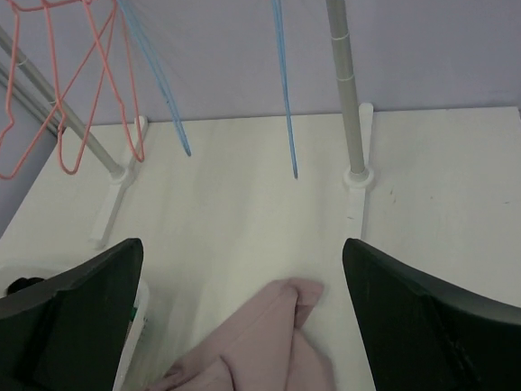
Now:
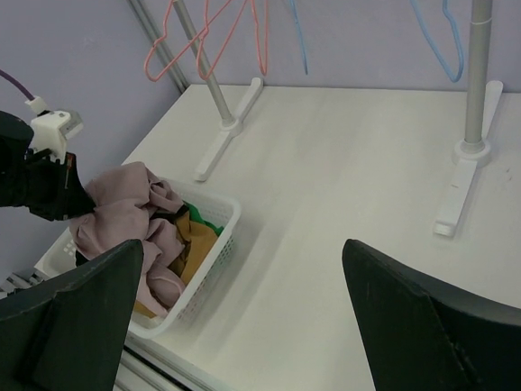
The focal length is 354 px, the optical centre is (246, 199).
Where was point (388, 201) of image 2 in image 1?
[294, 241]
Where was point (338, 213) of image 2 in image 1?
[250, 263]
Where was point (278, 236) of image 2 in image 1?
[194, 300]
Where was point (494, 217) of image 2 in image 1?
[388, 243]
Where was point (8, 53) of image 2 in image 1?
out of view
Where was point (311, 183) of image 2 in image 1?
[217, 232]
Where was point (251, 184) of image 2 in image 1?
[156, 242]
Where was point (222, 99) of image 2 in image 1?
[103, 153]
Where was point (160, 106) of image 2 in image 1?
[35, 159]
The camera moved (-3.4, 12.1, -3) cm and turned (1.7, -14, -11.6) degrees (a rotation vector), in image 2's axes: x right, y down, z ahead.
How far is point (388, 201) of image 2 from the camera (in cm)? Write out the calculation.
In image 1: (294, 241)
Lens distortion: small
Without the rotation = (294, 241) rotated by (-1.7, 14, 11.6) degrees = (375, 273)
Shift in y = 273 − 201 = 72 px
Pixels from centre = 273 − 199 = 74 px
Depth = (focal length × move down − pixels from centre × move ahead) ÷ shift = (354 × 12.1 − 74 × (-3)) ÷ 72 = (4283.4 − (-222)) ÷ 72 = 4505.4 ÷ 72 = 62.6 cm
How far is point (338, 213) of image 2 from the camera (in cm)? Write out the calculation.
In image 1: (250, 263)
Lens distortion: small
Without the rotation = (250, 263) rotated by (-1.7, 14, 11.6) degrees = (323, 284)
Shift in y = 284 − 213 = 71 px
Pixels from centre = 284 − 199 = 85 px
Depth = (focal length × move down − pixels from centre × move ahead) ÷ shift = (354 × 12.1 − 85 × (-3)) ÷ 71 = (4283.4 − (-255)) ÷ 71 = 4538.4 ÷ 71 = 63.9 cm
